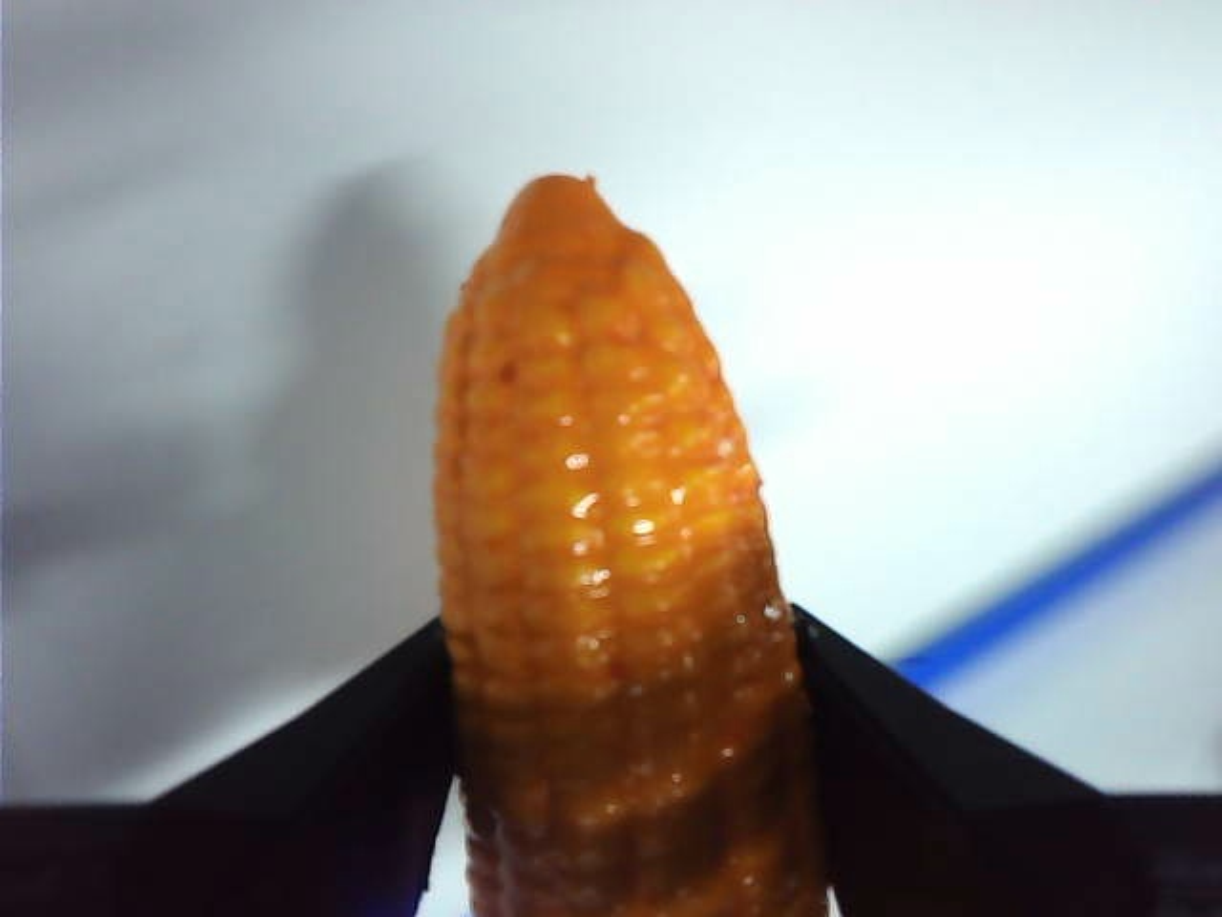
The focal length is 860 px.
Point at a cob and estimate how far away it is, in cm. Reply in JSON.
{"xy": [631, 702], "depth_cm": 9.8}
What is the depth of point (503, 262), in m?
0.106
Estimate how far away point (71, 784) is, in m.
0.162
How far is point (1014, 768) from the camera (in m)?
0.084
